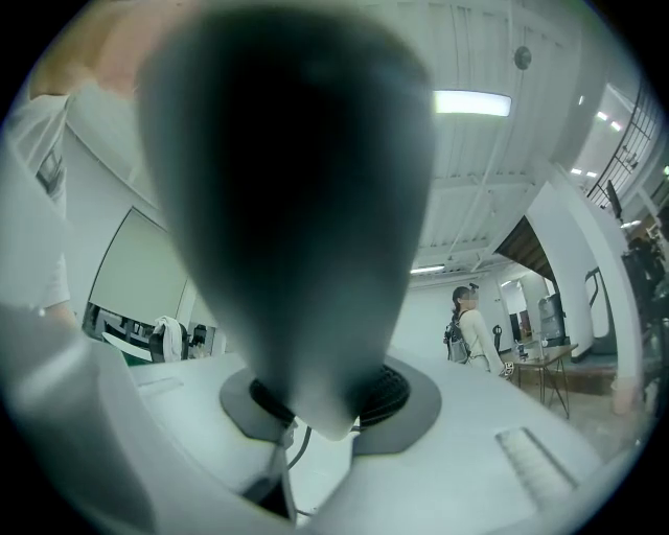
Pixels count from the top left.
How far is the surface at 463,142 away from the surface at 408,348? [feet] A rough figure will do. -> 14
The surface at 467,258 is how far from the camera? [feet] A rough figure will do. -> 11
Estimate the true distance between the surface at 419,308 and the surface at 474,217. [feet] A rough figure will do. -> 9
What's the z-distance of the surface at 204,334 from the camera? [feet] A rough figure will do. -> 9
